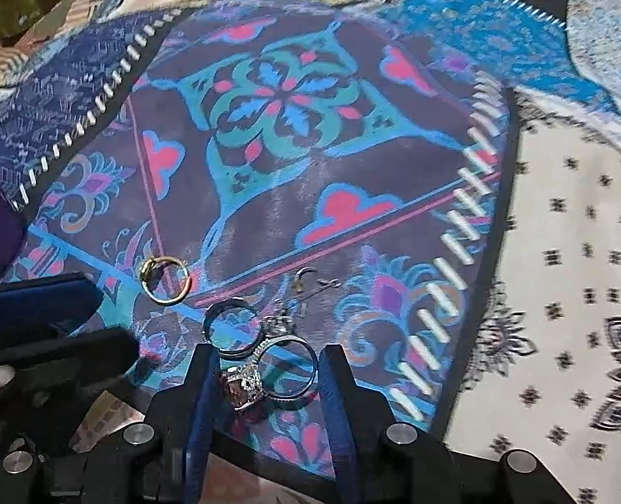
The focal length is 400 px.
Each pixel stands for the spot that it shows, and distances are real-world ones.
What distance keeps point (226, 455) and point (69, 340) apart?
5.9 centimetres

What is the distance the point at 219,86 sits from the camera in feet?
0.595

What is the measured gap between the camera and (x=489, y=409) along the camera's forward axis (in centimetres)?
12.0

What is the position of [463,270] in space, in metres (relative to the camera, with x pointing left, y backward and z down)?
(-0.056, -0.140, 0.007)

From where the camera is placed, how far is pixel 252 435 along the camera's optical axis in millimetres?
116

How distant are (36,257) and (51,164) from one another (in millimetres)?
57

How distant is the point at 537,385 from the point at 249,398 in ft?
0.331

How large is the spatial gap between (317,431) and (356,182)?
0.300 feet

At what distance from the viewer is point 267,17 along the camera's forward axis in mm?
205

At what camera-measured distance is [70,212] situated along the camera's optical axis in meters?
0.160

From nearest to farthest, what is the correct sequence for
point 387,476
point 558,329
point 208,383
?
point 387,476 < point 208,383 < point 558,329

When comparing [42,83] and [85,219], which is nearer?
[85,219]

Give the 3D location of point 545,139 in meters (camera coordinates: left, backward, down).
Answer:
(-0.105, -0.152, -0.049)

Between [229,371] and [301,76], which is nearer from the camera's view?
[229,371]

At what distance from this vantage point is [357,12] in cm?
26.4

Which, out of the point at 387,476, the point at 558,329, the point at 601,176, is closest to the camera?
the point at 387,476

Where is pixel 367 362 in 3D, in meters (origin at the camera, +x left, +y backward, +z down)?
(-0.019, -0.129, 0.036)

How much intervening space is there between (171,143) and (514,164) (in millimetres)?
152

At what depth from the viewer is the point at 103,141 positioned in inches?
7.13

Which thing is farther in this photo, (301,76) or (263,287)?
(301,76)

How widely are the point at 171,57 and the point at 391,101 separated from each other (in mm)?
125

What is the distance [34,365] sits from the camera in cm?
8.8

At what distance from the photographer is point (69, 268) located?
0.481 ft
